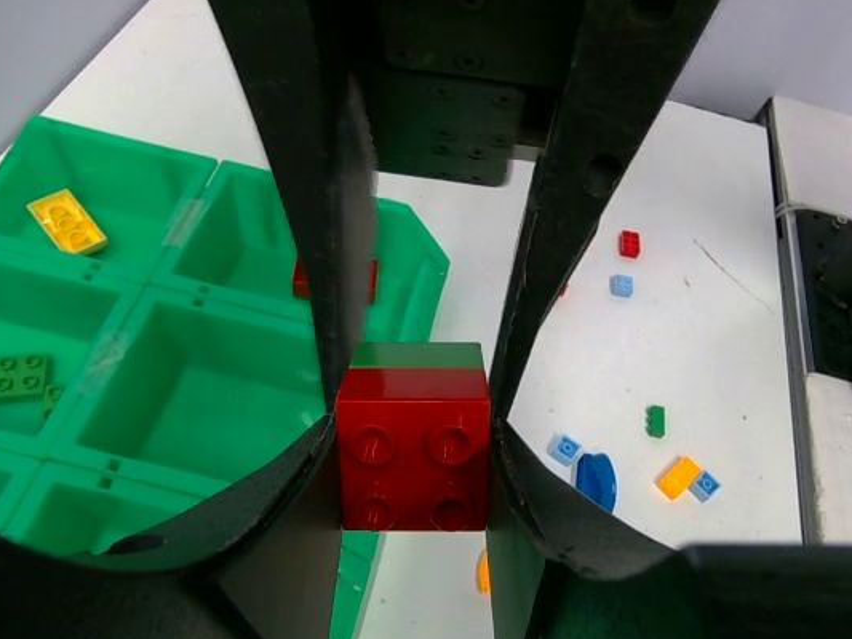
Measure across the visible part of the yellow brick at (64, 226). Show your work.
True size ≈ 3.2 cm
Edges: (50, 238), (83, 211)
Apparent size = √((83 - 50)² + (238 - 211)²) = 43 px
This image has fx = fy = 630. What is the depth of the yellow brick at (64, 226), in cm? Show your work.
Distance from the camera = focal length · true size / apparent size = 630 · 3.2 / 43 = 46.9 cm
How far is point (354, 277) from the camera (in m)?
0.154
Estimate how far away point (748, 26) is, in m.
0.673
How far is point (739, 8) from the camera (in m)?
0.661
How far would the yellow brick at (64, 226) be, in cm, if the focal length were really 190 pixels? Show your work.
Distance from the camera = focal length · true size / apparent size = 190 · 3.2 / 43 = 14.1 cm
